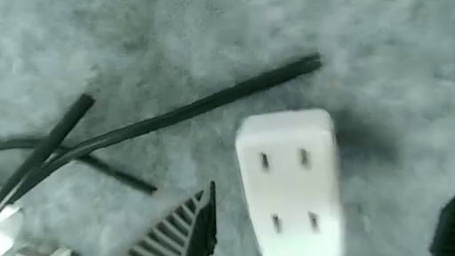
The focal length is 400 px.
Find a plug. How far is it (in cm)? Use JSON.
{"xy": [287, 150], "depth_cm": 12.4}
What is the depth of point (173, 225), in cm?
10.7
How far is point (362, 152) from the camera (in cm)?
13.9
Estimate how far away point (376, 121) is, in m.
0.135
